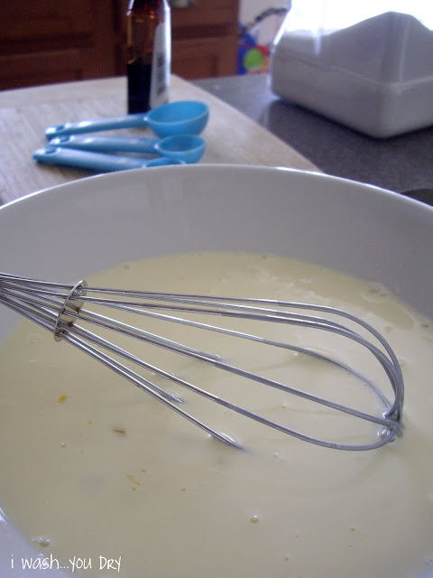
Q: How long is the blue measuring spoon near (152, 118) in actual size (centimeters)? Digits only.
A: 12.4
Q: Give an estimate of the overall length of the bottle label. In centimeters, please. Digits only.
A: 6.6
